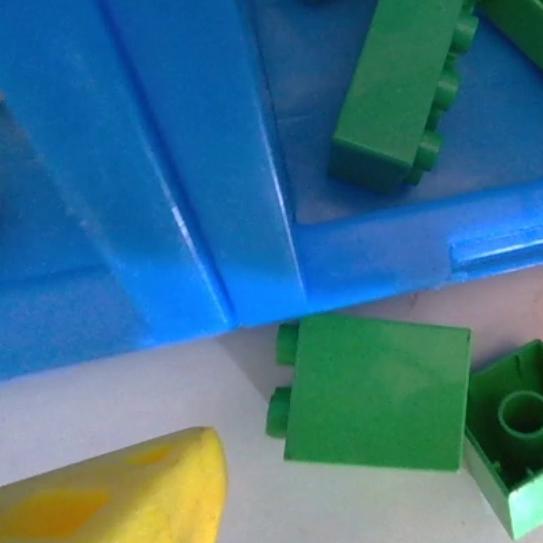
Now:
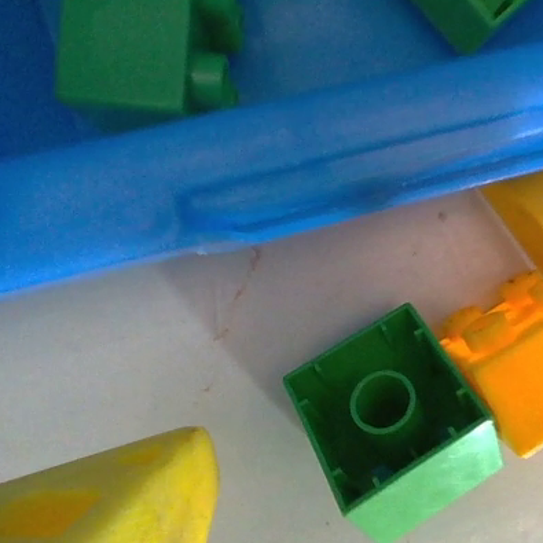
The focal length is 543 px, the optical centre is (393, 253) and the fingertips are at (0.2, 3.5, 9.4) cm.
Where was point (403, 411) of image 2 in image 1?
[542, 422]
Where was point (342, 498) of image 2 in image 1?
[504, 482]
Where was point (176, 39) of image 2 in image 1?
[420, 121]
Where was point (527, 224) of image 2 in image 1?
out of view
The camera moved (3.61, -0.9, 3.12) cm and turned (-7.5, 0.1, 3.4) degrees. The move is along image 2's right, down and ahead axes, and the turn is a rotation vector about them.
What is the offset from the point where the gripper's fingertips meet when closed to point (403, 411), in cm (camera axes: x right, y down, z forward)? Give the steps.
Same point in image 1: (542, 422)
Lens distortion: small
Without the rotation = (542, 422) rotated by (7.5, -0.1, -3.4) degrees = (544, 338)
Disparity in x = 544 - 403 = 141 px
Pixels from centre = 544 - 393 = 151 px
Depth = (focal length * move right - pixels from centre * move ahead) / disparity = (543 * 3.61 - 151 * 3.12) / 141 = (1960.23 - 471.12) / 141 = 1489.11 / 141 = 10.6 cm
Right of the camera = (x - centre x) * depth / focal length = (403 - 393) * 10.6 / 543 = 0.2 cm
Down from the camera = (y - centre y) * depth / focal length = (411 - 253) * 10.6 / 543 = 3.1 cm
From the fingertips = (right, down, depth) - fingertips = (0.2, 3.1, 10.6) - (0.2, 3.5, 9.4) = (0.0, -0.4, 1.2) cm
Would closing now pinch that exact spot? maybe
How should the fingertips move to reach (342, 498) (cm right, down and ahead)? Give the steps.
Same point in image 1: (504, 482)
Lens distortion: small
Without the rotation = (504, 482) rotated by (7.5, -0.1, -3.4) degrees = (509, 396)
Disparity in x = 509 - 342 = 167 px
Pixels from centre = 509 - 393 = 116 px
Depth = (focal length * move right - pixels from centre * move ahead) / disparity = (543 * 3.61 - 116 * 3.12) / 167 = (1960.23 - 361.92) / 167 = 1598.31 / 167 = 9.6 cm
Right of the camera = (x - centre x) * depth / focal length = (342 - 393) * 9.6 / 543 = -0.9 cm
Down from the camera = (y - centre y) * depth / focal length = (498 - 253) * 9.6 / 543 = 4.3 cm
From the fingertips = (right, down, depth) - fingertips = (-0.9, 4.3, 9.6) - (0.2, 3.5, 9.4) = (-1.1, 0.8, 0.2) cm
Would closing now pinch that exact spot? yes
